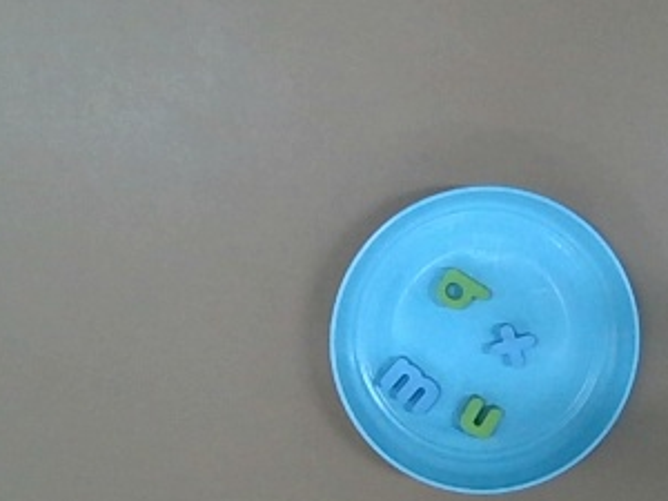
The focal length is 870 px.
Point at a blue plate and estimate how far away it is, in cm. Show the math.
Position in the image: (484, 332)
Endpoints: (330, 340), (637, 340)
Size in pixels = 637 - 330 = 307 px
Real size ≈ 19.8 cm
Distance from the camera = focal length × real size / size in pixels = 870 × 19.8 / 307 = 56.1 cm
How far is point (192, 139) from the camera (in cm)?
56.1
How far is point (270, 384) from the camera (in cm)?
57.4
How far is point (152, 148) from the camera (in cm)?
56.0
